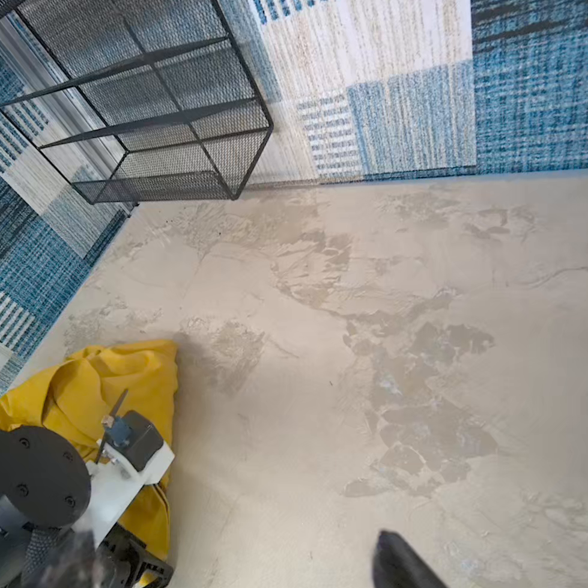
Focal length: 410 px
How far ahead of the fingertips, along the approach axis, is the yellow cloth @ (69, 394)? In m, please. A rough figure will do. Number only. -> 0.29
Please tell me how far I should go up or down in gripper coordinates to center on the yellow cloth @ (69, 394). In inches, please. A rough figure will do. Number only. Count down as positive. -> 6
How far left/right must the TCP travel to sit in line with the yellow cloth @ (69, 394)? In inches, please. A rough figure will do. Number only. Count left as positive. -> 7
